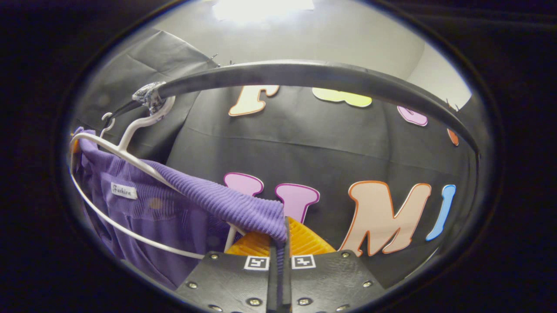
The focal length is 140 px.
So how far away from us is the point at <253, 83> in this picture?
The point at <253, 83> sits 7.5 cm from the camera.
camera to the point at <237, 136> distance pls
From the viewpoint of this photo, the point at <237, 136> is 47.3 cm away.
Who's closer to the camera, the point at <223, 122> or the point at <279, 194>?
Out of the point at <223, 122> and the point at <279, 194>, closest to the camera is the point at <279, 194>.
